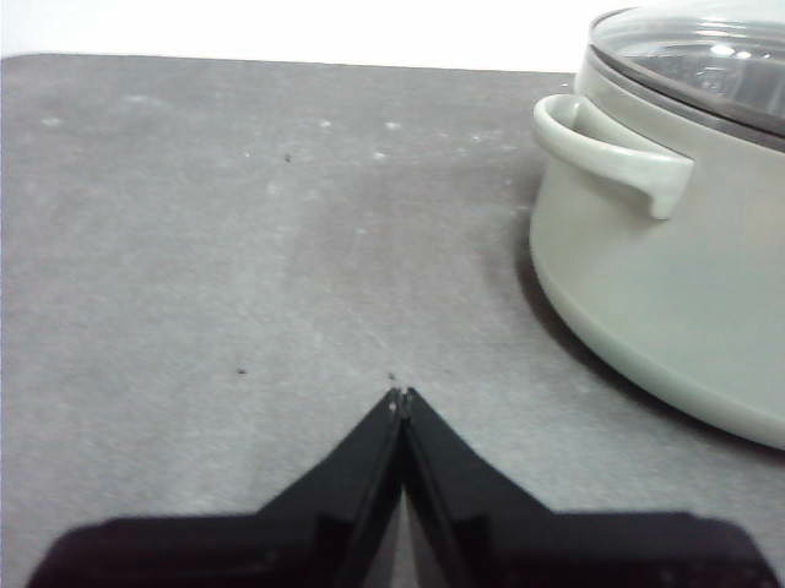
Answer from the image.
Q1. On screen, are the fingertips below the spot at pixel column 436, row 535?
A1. No.

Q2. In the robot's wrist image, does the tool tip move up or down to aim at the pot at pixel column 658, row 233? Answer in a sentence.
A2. To face the pot at pixel column 658, row 233 head-on, the arm should shift in its camera frame up.

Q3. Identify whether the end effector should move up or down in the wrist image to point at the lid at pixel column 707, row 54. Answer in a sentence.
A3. To line up on the lid at pixel column 707, row 54, the camera view shows the gripper should go up.

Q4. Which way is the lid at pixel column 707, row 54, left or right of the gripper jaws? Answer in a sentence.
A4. With respect to the fingers, the lid at pixel column 707, row 54 is located on the right.

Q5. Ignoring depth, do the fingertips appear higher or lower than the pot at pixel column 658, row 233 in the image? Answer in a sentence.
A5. In the image, the fingertips appear lower than the pot at pixel column 658, row 233.

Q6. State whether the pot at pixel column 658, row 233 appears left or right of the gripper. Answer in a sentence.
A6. Compared with the jaws, the pot at pixel column 658, row 233 is off to the right.

